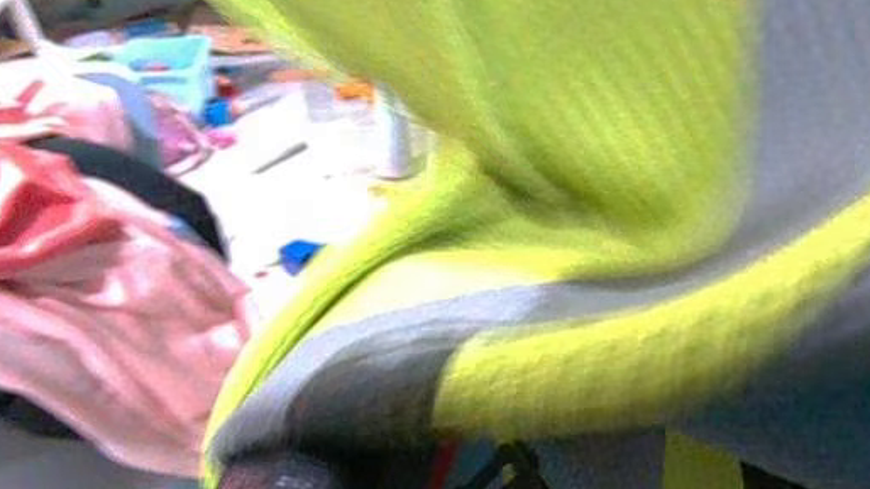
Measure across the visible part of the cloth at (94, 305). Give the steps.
Real span ≈ 13.7 cm
Endpoints: (38, 405), (150, 208)
Span in pixels = √((150 − 38)² + (405 − 208)²) = 227 px
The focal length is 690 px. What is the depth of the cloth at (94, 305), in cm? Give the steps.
Distance = focal length × real span / span in pixels = 690 × 13.7 / 227 = 41.6 cm
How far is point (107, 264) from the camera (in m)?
0.388
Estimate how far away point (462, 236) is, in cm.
7.7
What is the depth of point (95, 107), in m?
0.531
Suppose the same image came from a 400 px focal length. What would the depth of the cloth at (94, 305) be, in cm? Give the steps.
Distance = focal length × real span / span in pixels = 400 × 13.7 / 227 = 24.1 cm
